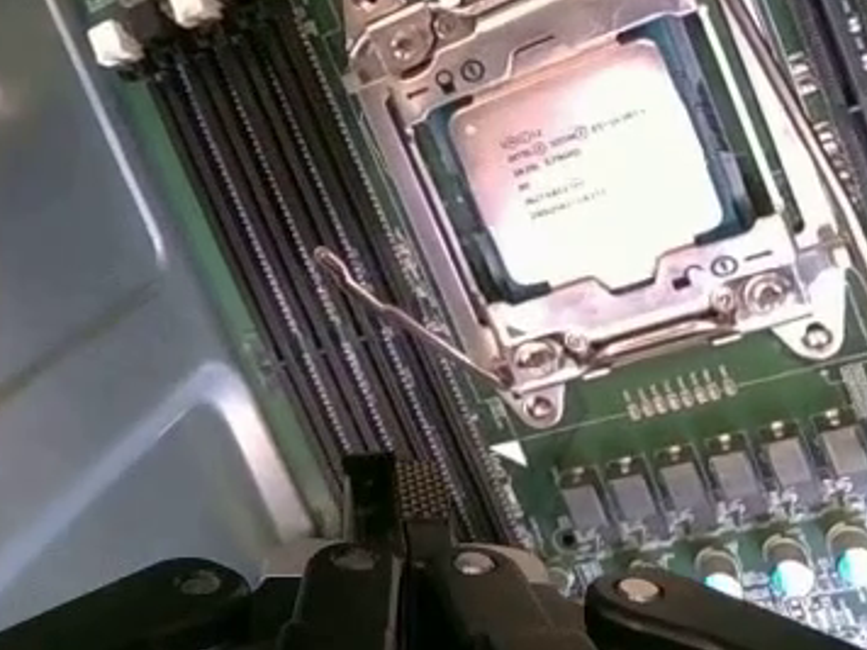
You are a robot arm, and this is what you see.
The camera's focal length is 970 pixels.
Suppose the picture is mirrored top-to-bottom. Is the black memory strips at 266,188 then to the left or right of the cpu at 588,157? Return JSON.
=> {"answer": "left"}
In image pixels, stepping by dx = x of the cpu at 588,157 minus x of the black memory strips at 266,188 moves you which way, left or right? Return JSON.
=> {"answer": "right"}
